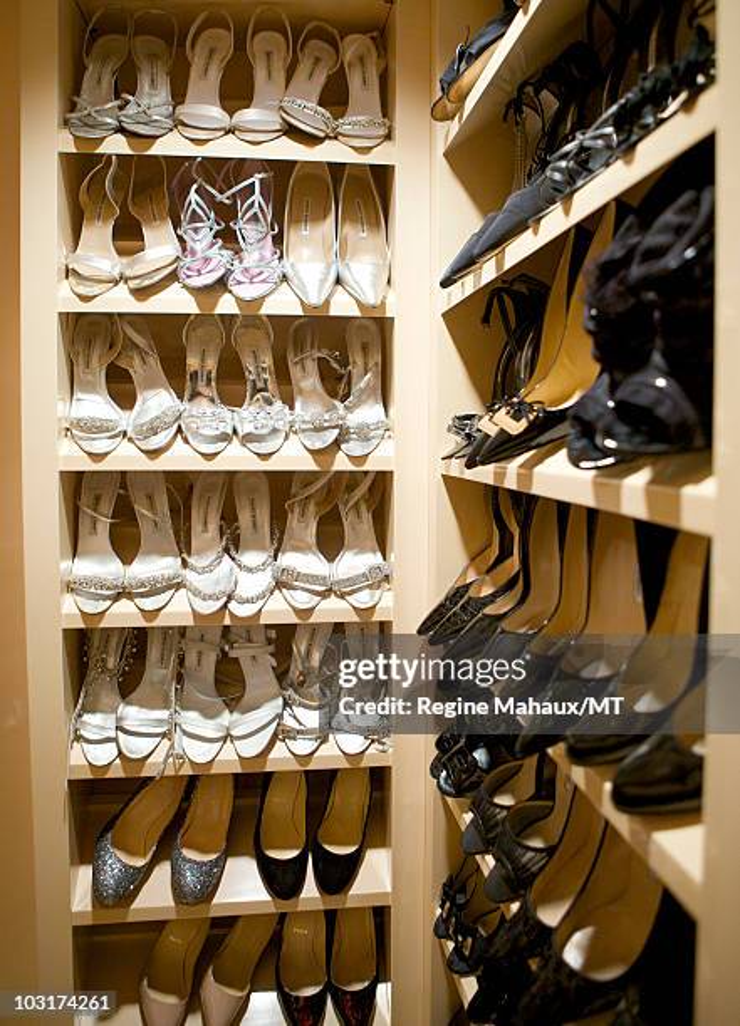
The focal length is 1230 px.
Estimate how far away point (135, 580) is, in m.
1.840
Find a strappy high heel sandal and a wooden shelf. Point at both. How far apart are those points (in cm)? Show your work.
Strappy high heel sandal: pixel (252, 545), depth ≈ 194.2 cm
Wooden shelf: pixel (234, 150), depth ≈ 179.5 cm
Offset across the image ≈ 58.0 cm
Depth offset = 194.2 − 179.5 = 14.7 cm
Distance = √(offset across the image² + depth offset²) = √(58.0² + 14.7²) = 59.8 cm
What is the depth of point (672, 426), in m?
1.154
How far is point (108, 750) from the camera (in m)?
1.838
